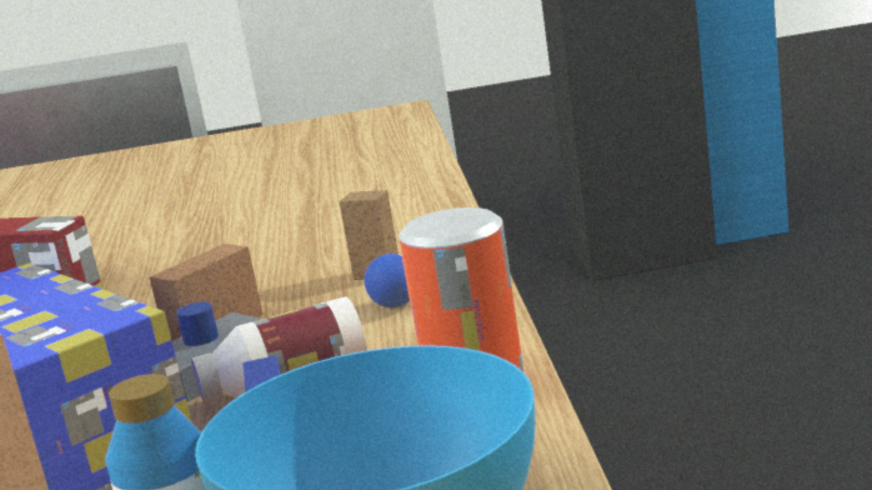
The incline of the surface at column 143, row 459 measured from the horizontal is 62°.
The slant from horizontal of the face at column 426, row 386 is 78°.
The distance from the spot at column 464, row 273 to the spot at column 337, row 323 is 13.3 cm.
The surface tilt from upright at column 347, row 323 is 42°.
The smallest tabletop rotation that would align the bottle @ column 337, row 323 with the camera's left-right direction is 20°.
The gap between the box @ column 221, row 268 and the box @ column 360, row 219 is 8.9 cm.
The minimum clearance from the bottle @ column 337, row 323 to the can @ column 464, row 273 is 5.1 cm.
